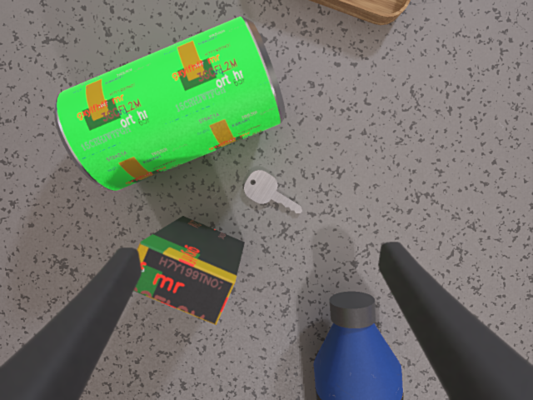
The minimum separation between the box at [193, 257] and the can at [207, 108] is 3.2 cm.
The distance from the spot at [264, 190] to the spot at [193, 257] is 9.1 cm.
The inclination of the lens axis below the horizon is 84 degrees.
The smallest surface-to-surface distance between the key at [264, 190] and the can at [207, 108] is 3.0 cm.
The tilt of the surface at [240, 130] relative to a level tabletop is 64 degrees.
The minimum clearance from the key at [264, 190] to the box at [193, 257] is 3.1 cm.
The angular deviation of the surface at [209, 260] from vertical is 0 degrees.
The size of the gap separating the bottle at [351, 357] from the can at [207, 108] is 12.2 cm.
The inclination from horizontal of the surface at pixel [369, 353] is 31 degrees.
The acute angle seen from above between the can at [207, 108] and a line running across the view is 22 degrees.
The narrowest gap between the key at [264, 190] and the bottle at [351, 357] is 6.2 cm.
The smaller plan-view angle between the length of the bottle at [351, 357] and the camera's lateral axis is 85 degrees.
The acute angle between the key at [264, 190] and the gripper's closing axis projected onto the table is 33 degrees.
